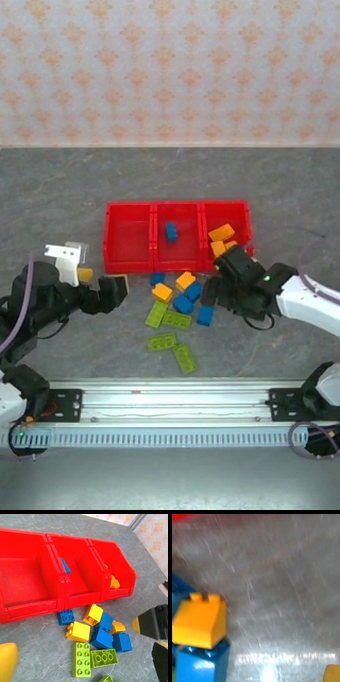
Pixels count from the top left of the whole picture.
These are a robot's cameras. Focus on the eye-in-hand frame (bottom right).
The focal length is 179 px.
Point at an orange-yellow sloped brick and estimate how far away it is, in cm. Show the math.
Pixel: (199, 623)
Endpoints: (173, 619), (226, 622)
Apparent size = √((226 - 173)² + (622 - 619)²) = 53 px
Actual size ≈ 4.1 cm
Distance = focal length · actual size / apparent size = 179 · 4.1 / 53 = 13.8 cm
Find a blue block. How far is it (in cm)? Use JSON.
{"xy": [201, 674], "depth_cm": 12.9}
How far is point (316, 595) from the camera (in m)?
0.13
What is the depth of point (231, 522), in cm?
13.7
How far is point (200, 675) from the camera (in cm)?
13.0
